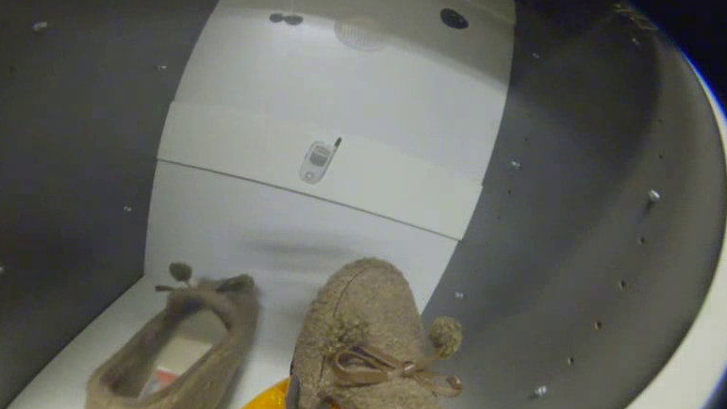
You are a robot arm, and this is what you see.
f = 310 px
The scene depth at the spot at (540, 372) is 6.2 inches.
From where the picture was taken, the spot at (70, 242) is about 5.7 inches away.
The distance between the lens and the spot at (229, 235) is 11.6 inches.
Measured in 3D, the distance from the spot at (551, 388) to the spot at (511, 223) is 6.5 inches.
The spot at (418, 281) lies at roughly 13.4 inches from the camera.
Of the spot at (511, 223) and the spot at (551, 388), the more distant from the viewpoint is the spot at (511, 223).
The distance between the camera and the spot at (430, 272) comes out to 13.4 inches.
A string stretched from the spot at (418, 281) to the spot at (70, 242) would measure 13.5 inches.
